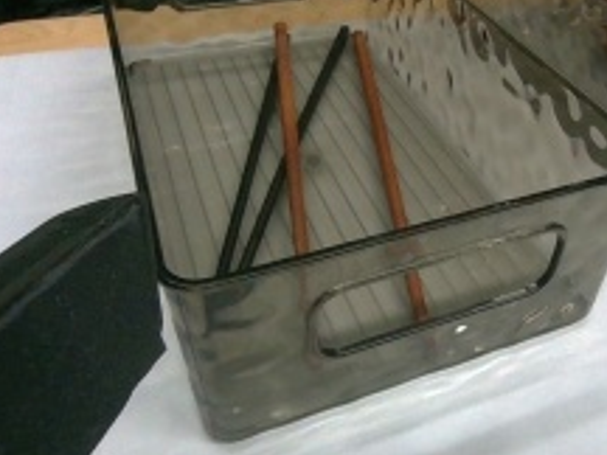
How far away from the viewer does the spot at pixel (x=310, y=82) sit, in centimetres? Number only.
36
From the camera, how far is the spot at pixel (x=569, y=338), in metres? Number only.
0.22
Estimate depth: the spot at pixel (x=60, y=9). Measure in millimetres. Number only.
1849
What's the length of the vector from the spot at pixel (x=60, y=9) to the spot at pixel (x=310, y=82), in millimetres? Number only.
1734
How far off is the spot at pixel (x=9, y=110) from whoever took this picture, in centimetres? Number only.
35
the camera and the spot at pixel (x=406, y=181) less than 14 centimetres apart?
no
